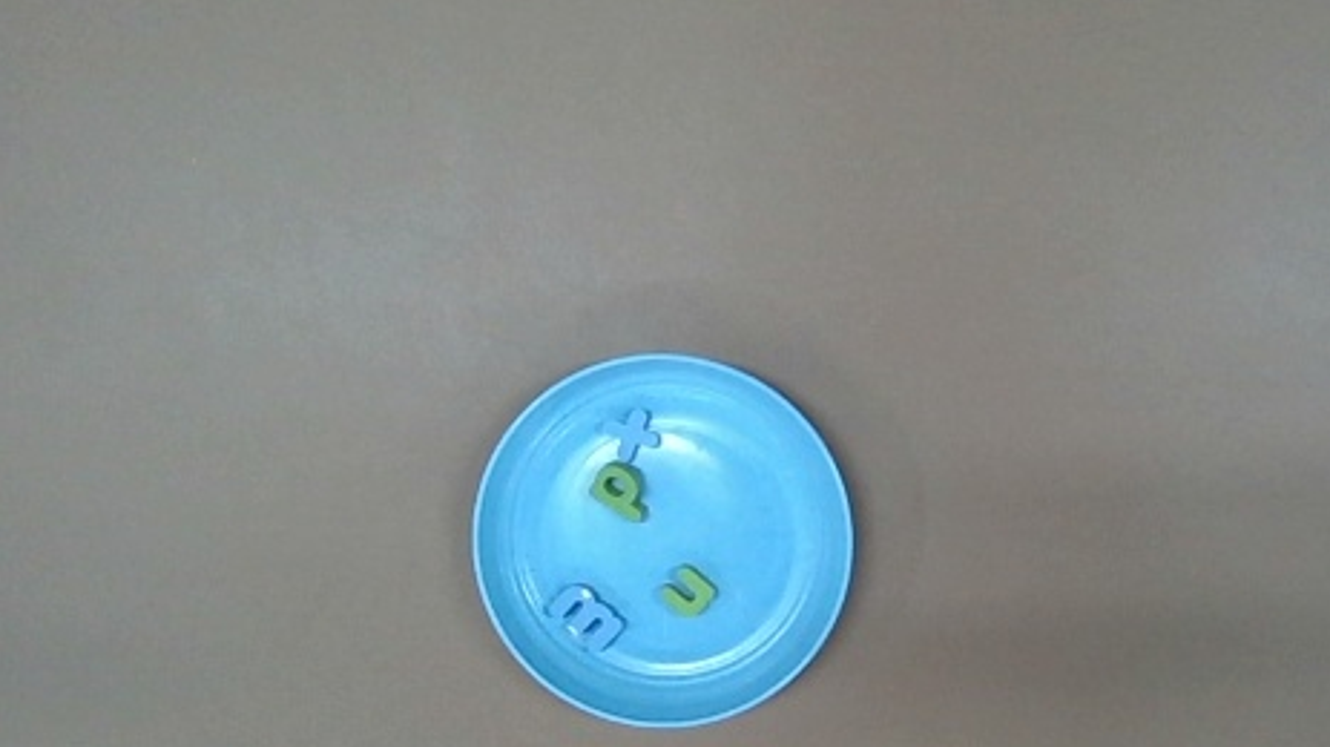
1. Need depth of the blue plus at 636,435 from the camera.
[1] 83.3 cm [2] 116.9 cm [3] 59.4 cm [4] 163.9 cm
[3]
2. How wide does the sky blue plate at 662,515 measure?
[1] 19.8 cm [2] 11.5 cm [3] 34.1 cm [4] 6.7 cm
[1]
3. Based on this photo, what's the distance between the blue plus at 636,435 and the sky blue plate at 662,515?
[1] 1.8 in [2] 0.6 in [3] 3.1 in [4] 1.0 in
[1]
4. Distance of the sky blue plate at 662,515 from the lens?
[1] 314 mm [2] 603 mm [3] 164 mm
[2]
